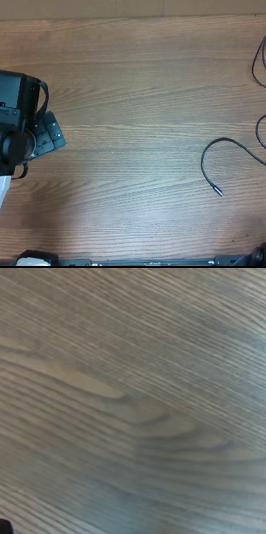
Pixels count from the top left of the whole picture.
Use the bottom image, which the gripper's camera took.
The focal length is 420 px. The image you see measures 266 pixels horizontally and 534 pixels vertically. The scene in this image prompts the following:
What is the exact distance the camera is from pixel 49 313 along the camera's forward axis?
0.389 m

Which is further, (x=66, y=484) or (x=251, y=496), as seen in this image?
(x=66, y=484)

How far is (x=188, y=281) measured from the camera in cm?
35.7

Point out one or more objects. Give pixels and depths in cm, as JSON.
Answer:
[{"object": "wooden table", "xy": [221, 318], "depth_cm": 35.2}]

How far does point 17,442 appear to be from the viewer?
403mm

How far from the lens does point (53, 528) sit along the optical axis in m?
0.400

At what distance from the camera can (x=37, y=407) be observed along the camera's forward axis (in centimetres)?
39.7

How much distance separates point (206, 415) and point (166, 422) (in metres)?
0.036

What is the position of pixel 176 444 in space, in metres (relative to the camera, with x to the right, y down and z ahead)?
(0.039, 0.038, 0.367)

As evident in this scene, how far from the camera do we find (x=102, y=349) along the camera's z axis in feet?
1.245

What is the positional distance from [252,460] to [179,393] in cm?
8.6

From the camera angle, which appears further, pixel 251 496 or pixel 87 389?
pixel 87 389

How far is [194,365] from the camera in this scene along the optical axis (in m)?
0.360

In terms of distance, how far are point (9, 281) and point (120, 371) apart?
0.415 ft

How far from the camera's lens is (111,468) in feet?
1.258

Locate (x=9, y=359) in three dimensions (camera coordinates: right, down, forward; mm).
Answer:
(-106, -37, 401)

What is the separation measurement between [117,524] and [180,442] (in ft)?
0.307

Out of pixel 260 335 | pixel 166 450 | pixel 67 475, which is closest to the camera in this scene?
pixel 260 335
